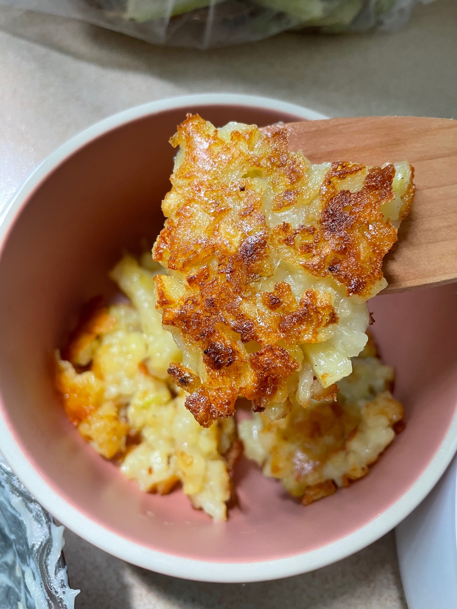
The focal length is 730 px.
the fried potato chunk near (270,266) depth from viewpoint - 0.188 m
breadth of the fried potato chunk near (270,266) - 0.060 m
